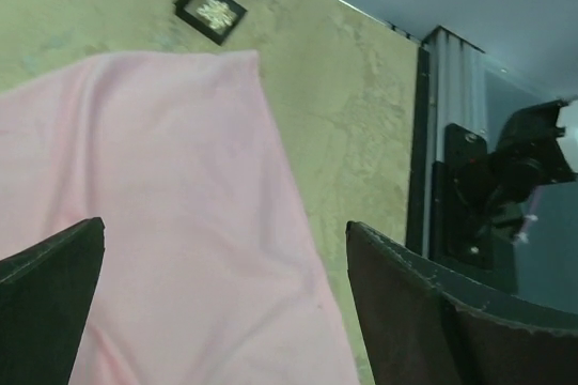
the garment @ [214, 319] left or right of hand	left
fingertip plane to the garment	6.1 centimeters
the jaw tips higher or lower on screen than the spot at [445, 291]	higher
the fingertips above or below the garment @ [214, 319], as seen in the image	above
